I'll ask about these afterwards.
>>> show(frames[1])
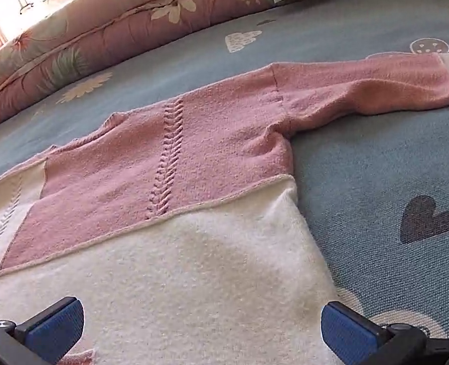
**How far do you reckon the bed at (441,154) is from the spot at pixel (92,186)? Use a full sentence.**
The spot at pixel (92,186) lies at a distance from the bed at (441,154) of about 31.9 centimeters.

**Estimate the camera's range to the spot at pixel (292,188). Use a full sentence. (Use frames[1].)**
The spot at pixel (292,188) lies at roughly 24.1 centimeters from the camera.

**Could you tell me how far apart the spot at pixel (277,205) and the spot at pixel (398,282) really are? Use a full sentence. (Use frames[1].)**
Taking depth into account, the spot at pixel (277,205) and the spot at pixel (398,282) are 9.1 centimeters apart.

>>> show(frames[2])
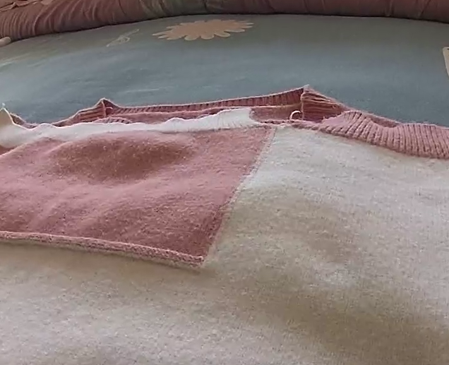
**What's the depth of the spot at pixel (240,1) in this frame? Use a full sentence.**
The image puts the spot at pixel (240,1) at a depth of 78.9 centimeters.

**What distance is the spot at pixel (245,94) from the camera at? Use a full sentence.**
The spot at pixel (245,94) sits 41.1 centimeters from the camera.

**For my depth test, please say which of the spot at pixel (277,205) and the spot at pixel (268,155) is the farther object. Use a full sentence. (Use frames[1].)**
For the spot at pixel (277,205) versus the spot at pixel (268,155), the deeper object is the spot at pixel (268,155).

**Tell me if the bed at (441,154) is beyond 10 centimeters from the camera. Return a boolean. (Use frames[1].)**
true

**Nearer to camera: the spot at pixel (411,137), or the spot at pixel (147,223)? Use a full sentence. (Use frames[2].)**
Weighing the spot at pixel (411,137) against the spot at pixel (147,223) for camera distance, the nearer is the spot at pixel (147,223).

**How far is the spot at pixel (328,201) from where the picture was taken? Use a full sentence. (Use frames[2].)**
The z-distance from the camera to the spot at pixel (328,201) is 21.2 centimeters.

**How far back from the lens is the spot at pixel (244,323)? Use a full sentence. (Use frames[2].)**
From where the picture was taken, the spot at pixel (244,323) is about 16.7 centimeters away.

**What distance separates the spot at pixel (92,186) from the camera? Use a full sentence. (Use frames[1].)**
The z-distance from the camera to the spot at pixel (92,186) is 36.4 centimeters.

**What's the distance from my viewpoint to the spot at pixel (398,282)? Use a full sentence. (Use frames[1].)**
The camera is separated from the spot at pixel (398,282) by 17.2 centimeters.

